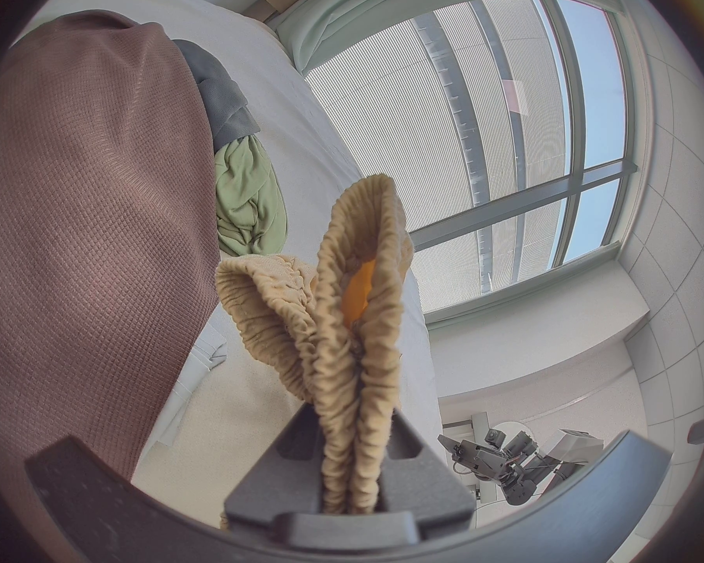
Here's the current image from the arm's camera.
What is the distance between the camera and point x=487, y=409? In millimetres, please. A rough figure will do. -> 1839 millimetres
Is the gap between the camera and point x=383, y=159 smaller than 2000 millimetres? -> yes
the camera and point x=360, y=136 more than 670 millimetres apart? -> yes
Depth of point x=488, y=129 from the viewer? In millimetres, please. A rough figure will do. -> 887 millimetres
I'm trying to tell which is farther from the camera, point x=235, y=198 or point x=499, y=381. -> point x=499, y=381
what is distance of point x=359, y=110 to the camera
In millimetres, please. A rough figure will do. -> 838 millimetres
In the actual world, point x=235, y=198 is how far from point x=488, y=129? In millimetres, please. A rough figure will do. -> 1442 millimetres
